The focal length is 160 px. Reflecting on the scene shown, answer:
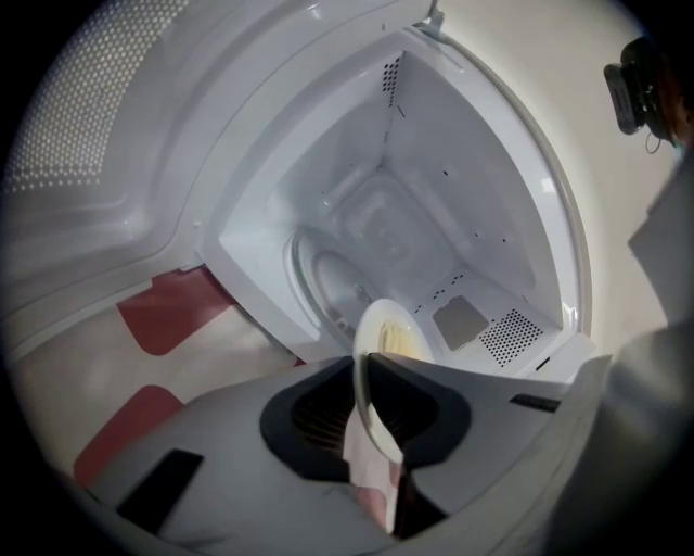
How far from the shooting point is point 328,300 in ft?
0.47

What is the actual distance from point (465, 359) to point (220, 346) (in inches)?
10.09

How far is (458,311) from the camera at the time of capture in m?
0.25

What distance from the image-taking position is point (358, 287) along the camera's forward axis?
0.24 metres

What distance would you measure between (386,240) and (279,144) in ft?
0.90

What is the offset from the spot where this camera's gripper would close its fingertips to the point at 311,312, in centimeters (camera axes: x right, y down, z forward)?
(-4.0, -2.8, 0.4)

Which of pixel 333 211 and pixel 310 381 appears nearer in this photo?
pixel 310 381

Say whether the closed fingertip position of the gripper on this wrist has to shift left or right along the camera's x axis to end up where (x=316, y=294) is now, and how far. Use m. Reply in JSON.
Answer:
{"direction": "left", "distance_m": 0.041}

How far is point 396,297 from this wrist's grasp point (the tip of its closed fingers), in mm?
264

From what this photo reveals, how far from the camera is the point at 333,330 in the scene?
0.12 meters

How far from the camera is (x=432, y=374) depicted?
0.07 m

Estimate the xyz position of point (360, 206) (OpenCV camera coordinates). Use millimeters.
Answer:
(7, -137, 307)

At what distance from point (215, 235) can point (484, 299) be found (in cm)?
32.9

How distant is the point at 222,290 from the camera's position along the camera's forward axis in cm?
11.2

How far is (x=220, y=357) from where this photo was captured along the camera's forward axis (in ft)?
0.27

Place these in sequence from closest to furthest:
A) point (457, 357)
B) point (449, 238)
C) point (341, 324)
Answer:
1. point (341, 324)
2. point (457, 357)
3. point (449, 238)

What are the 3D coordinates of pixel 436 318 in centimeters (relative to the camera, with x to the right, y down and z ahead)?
(14.4, 7.6, 27.8)

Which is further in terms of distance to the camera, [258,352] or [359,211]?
[359,211]

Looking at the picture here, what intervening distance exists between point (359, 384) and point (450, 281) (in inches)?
11.97

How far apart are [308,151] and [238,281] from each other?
0.336 feet

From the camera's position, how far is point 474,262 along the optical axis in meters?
0.27

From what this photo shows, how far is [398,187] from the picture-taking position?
28.8 cm

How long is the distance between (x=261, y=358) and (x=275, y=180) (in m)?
0.13

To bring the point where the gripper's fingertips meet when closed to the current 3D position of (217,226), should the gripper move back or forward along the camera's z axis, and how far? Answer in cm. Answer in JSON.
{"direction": "back", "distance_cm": 2.5}

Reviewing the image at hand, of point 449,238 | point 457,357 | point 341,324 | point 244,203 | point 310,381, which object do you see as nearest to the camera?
point 310,381

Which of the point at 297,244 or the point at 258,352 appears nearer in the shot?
the point at 258,352

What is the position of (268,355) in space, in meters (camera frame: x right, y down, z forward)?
(-0.068, 0.060, 0.110)
